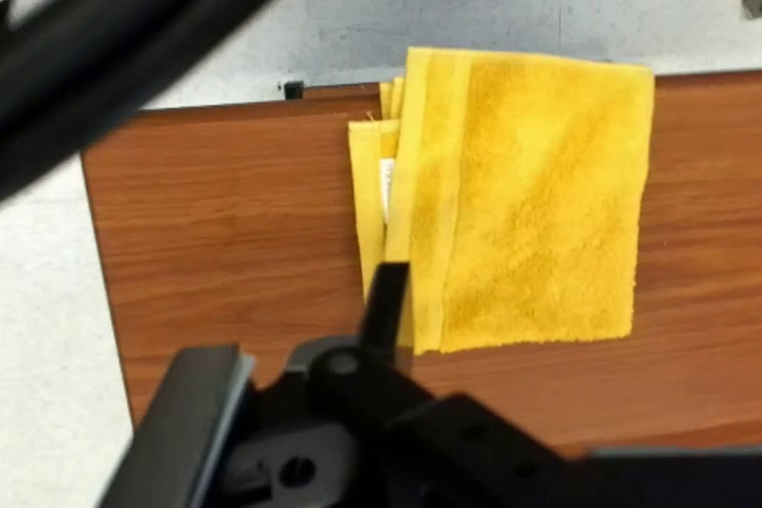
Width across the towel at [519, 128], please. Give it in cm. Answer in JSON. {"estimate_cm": 16.8}
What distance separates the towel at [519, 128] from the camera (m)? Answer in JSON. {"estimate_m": 0.415}
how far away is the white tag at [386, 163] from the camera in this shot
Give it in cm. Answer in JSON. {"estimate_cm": 40.9}
